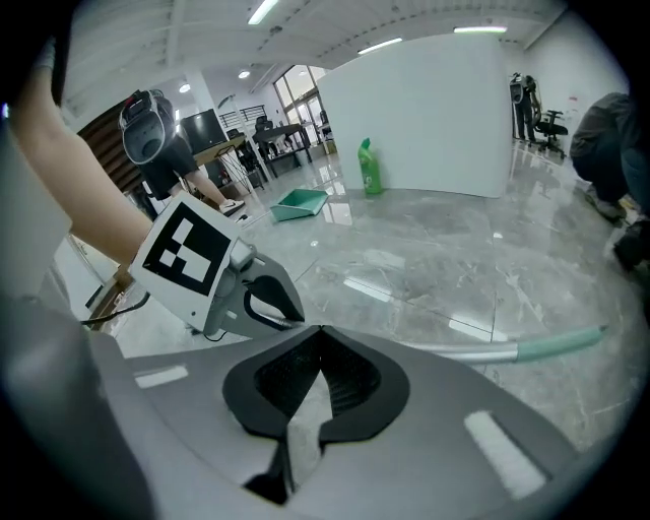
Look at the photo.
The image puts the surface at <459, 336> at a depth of 173 millimetres.
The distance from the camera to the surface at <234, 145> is 1575 millimetres.
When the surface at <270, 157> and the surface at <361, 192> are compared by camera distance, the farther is the surface at <270, 157>.
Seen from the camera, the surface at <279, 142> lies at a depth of 2644 millimetres.
